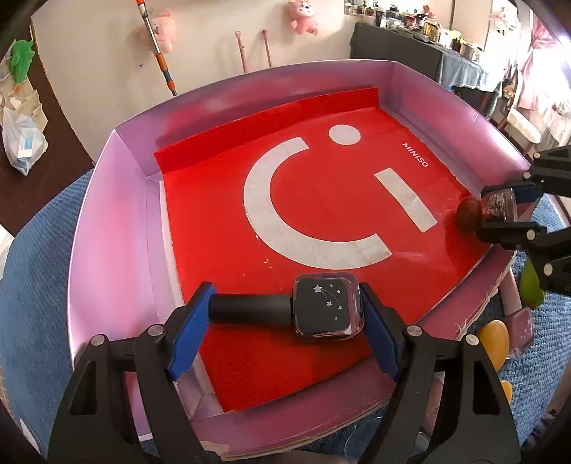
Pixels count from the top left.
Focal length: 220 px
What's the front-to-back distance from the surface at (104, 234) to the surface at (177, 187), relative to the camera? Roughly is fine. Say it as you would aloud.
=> eight centimetres
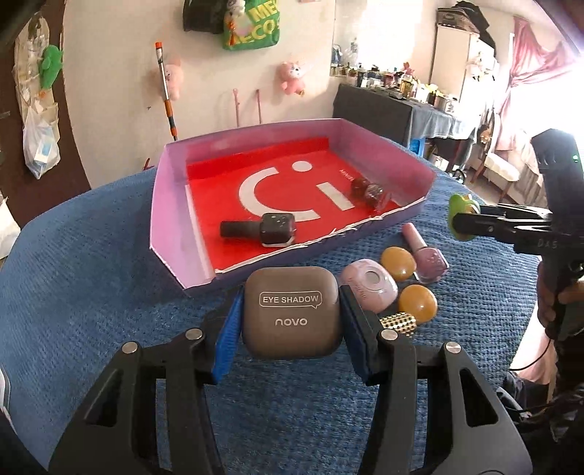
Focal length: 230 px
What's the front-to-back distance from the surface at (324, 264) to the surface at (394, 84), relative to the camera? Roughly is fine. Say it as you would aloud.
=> one hundred twelve centimetres
